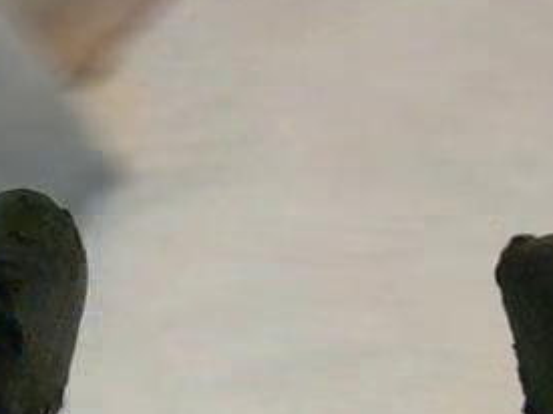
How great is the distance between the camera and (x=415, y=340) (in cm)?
38.4

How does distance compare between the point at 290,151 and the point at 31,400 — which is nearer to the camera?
the point at 31,400

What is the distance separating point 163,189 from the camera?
523mm

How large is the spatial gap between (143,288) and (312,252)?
9.3 centimetres

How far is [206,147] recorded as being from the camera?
0.559 meters

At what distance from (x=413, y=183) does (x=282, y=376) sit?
6.57 inches

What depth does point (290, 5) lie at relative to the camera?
2.520 ft

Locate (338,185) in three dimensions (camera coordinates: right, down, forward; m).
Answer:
(0.037, -0.013, 0.500)

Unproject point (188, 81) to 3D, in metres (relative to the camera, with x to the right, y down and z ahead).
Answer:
(-0.073, -0.102, 0.658)

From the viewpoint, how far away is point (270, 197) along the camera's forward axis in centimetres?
49.9

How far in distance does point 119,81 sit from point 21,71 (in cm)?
22.9

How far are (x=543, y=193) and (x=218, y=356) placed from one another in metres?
0.209

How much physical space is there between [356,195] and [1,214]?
1.329ft

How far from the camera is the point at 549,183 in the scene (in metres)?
0.478

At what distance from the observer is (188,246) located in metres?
0.469

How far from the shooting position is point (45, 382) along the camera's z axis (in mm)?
82

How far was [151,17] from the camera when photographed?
787mm

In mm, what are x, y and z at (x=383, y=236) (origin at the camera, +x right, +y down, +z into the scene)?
(57, 16, 452)

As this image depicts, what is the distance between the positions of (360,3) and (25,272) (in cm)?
70.8
